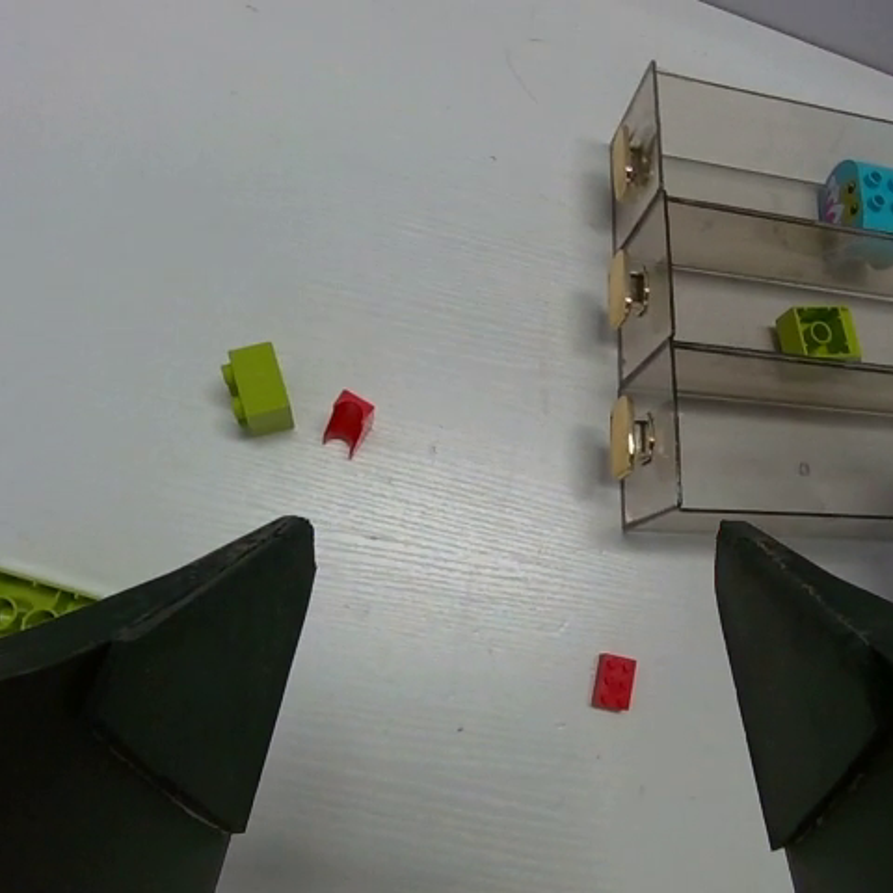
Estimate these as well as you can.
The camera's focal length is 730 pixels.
How far apart sideways are the gripper tips and the flat red lego @ (611, 683), and in what direction? Tell me briefly.
Answer: Approximately 0.040 metres to the right.
Which one's closer to my fingers, the yellow-green brick or the cyan lego @ (867, 196)? Tell me briefly.
Answer: closer: the yellow-green brick
How far should you strafe to line up with the yellow-green plate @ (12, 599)? Tell me briefly.
Answer: That's 0.200 metres to the left.
Along the approach direction, how far must the gripper still advance to reach the flat red lego @ (611, 683)? Tell me briefly.
Answer: 0.053 metres more.
